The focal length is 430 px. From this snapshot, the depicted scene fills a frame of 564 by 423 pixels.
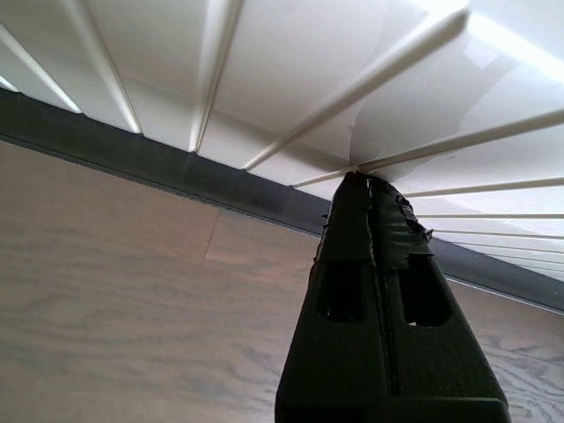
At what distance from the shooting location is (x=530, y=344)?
21.47 inches

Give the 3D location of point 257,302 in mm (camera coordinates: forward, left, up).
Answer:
(461, 25, -96)

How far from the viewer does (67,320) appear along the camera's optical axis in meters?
0.423

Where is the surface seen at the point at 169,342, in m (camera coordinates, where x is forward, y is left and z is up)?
(0.442, 0.111, -0.130)

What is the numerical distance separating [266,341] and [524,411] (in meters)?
0.376

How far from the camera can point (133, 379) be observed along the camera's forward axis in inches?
17.13

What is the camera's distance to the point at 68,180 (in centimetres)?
42.4

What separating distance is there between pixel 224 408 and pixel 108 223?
8.74 inches

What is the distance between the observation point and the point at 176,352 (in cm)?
44.4

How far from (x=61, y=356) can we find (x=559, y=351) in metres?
0.608

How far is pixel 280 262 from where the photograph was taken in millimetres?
467

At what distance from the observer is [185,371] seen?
1.462 ft

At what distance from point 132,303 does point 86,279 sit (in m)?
0.047

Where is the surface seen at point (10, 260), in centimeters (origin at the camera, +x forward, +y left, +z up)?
(41.4, 24.3, -4.4)

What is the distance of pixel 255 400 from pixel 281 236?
0.579ft

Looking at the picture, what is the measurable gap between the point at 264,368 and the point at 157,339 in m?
0.115

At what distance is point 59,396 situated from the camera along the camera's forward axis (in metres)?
0.421

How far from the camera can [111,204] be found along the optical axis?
0.432 meters
